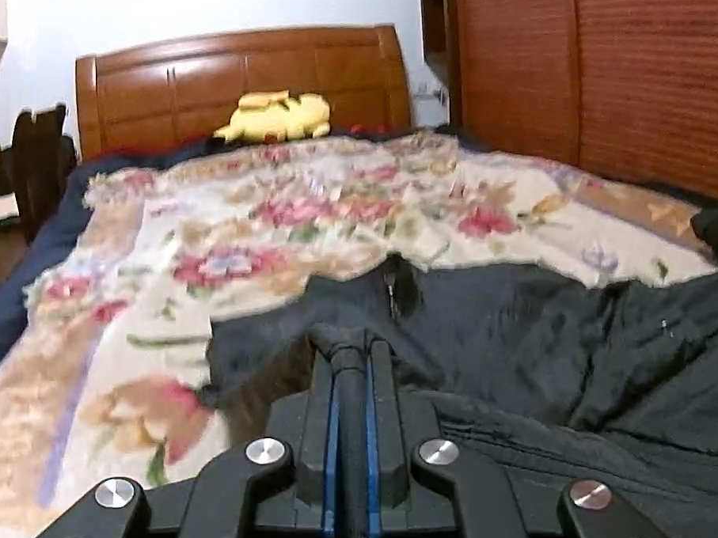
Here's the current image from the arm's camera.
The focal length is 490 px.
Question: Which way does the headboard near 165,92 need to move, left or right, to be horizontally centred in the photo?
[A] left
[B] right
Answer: [B] right

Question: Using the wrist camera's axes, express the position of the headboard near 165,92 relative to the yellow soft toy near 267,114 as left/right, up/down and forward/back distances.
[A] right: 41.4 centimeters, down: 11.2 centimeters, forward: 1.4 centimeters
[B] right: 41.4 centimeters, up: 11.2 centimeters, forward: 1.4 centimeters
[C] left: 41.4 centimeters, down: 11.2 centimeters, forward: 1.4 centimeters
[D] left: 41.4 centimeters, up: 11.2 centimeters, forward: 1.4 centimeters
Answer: [D] left: 41.4 centimeters, up: 11.2 centimeters, forward: 1.4 centimeters

